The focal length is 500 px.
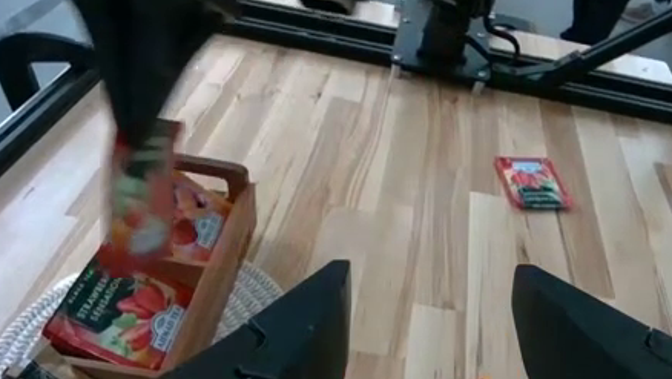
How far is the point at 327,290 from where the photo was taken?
8.9cm

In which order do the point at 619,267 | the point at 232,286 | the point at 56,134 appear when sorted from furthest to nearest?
the point at 56,134 > the point at 619,267 > the point at 232,286

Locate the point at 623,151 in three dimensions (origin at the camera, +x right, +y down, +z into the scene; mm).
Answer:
(342, -46, 554)

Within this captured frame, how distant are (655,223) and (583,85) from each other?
228 millimetres

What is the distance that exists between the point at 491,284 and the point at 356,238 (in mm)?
122

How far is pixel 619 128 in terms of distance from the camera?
587 millimetres

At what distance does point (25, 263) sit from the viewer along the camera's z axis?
39.7 cm

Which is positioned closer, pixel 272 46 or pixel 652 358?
pixel 652 358

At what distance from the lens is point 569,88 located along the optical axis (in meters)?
0.612

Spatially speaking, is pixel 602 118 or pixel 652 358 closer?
pixel 652 358

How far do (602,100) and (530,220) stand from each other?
0.258 meters

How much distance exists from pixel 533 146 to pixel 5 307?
0.503m

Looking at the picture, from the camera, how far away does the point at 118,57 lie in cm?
22.6

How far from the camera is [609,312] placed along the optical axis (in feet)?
0.248

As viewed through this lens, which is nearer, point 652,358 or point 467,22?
point 652,358

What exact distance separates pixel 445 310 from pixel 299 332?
0.335 metres

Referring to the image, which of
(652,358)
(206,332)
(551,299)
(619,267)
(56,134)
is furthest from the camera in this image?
(56,134)

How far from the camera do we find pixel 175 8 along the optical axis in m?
0.221

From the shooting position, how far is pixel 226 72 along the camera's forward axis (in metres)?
0.600

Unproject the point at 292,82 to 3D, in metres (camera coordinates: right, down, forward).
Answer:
(-0.049, -0.126, 0.598)

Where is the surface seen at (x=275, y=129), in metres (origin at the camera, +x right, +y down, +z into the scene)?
(-0.061, -0.062, 0.532)

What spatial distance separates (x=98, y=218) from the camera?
17.01 inches

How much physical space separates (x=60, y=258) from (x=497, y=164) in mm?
403
